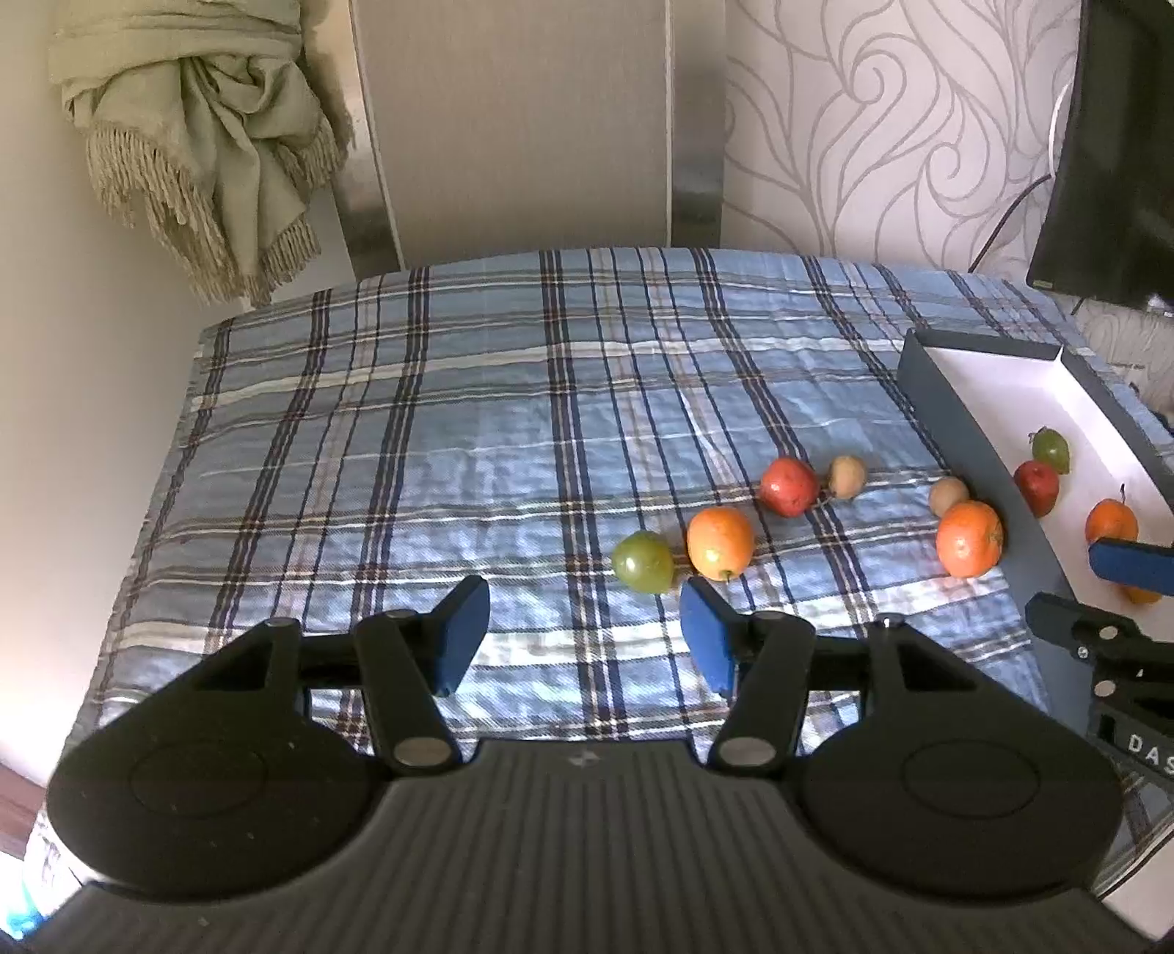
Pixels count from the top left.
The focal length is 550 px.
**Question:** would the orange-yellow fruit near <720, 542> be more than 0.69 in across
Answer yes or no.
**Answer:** yes

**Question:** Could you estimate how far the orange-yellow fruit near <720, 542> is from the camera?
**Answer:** It's roughly 23.6 cm from the lens.

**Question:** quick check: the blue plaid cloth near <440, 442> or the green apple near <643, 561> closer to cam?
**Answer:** That would be the green apple.

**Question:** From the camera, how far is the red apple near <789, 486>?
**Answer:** It's roughly 25.7 cm from the lens.

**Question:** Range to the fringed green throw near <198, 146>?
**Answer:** Around 29.3 cm.

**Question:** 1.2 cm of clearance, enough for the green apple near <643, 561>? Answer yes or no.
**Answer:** no

